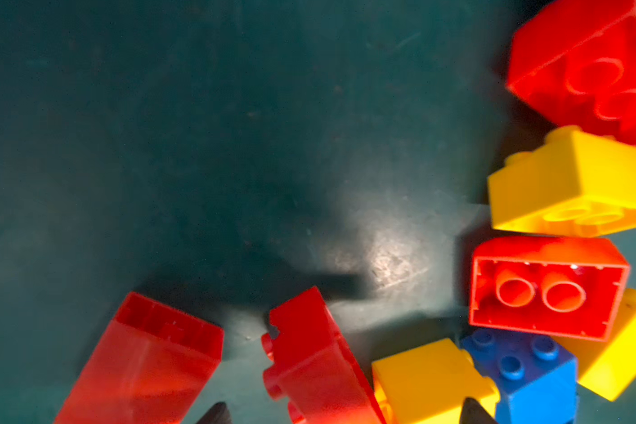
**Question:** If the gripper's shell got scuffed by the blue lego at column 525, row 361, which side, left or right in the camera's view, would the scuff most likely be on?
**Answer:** right

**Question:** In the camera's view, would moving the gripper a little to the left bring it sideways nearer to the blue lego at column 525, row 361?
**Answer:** no

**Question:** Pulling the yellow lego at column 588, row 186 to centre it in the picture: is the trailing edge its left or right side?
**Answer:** right

